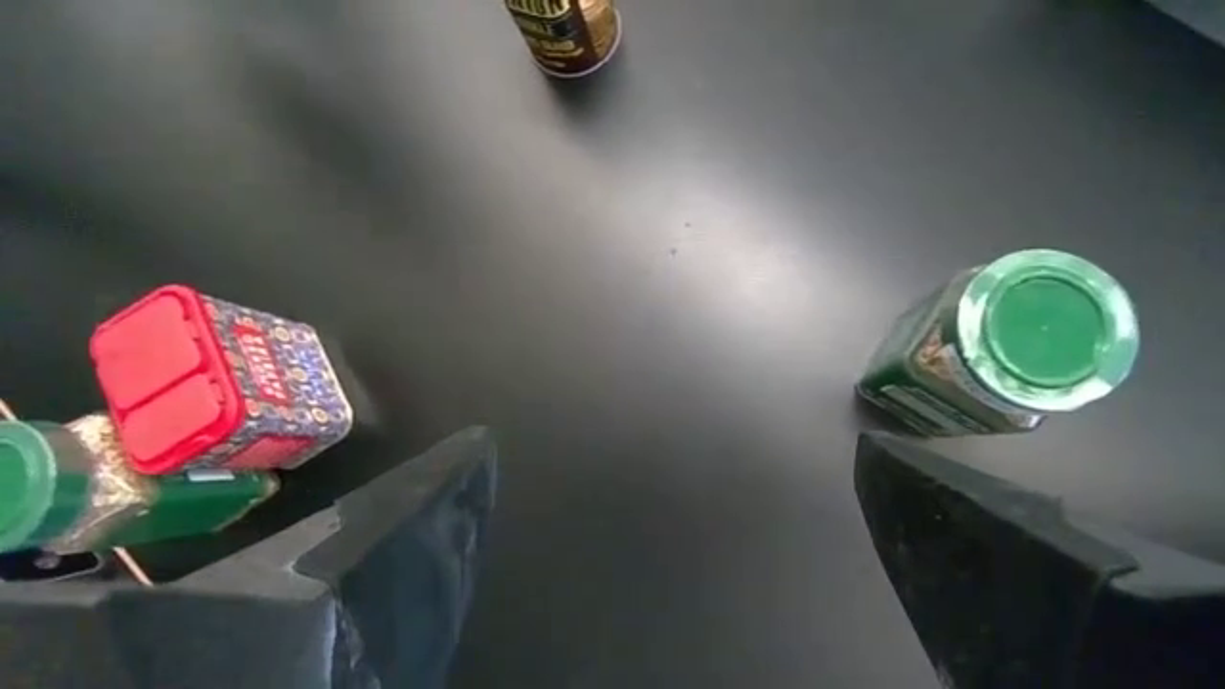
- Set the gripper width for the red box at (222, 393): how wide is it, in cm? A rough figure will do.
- 9 cm.
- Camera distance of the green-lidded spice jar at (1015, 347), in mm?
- 167 mm.
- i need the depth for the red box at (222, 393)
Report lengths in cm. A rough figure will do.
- 24 cm.
